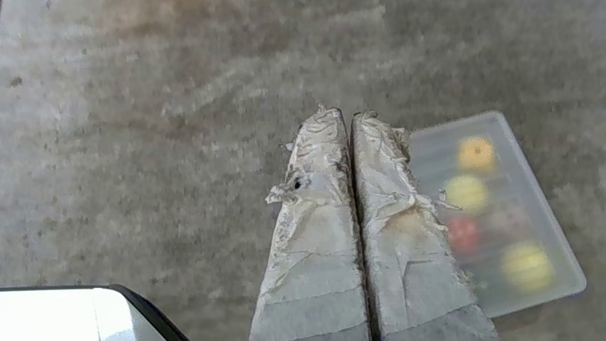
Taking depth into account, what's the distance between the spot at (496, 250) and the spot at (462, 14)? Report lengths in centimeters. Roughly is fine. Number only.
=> 46
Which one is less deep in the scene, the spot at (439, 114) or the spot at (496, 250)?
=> spot at (496, 250)
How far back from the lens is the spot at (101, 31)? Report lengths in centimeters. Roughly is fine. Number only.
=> 92
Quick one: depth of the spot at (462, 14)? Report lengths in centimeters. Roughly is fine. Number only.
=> 86
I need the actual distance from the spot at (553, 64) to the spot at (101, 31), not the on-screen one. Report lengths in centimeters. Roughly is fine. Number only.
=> 86
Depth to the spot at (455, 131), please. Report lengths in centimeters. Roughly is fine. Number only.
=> 69
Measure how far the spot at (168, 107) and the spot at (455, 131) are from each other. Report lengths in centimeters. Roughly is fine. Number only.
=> 50
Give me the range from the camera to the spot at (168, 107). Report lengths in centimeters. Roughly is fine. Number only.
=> 84
